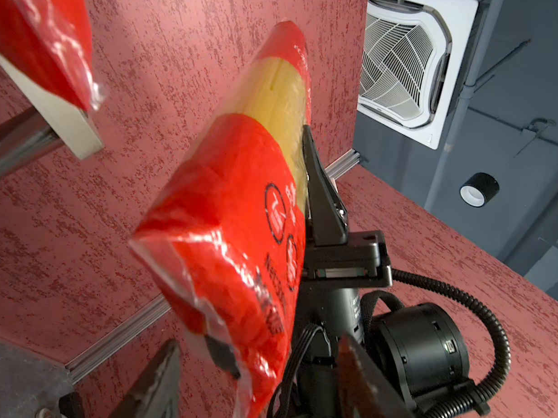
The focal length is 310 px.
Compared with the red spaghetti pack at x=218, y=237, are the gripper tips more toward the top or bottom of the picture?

bottom

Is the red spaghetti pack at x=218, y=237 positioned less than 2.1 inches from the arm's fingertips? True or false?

true

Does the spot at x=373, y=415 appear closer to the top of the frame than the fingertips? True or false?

false

